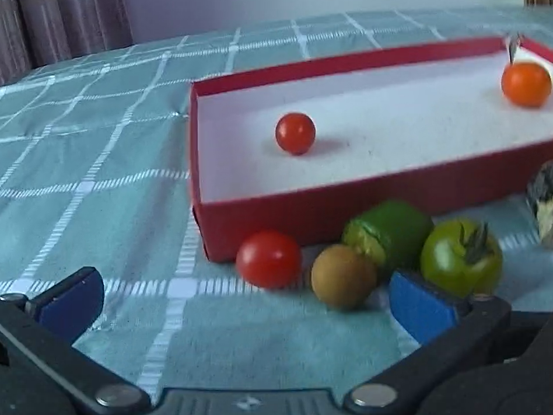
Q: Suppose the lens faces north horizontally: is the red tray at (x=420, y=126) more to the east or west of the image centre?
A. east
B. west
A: A. east
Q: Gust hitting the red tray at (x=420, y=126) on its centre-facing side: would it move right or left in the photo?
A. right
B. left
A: A. right
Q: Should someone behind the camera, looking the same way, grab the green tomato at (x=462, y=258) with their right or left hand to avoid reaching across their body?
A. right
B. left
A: A. right
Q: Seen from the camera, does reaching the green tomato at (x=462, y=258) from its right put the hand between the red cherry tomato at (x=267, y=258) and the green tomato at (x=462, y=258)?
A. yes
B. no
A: B. no
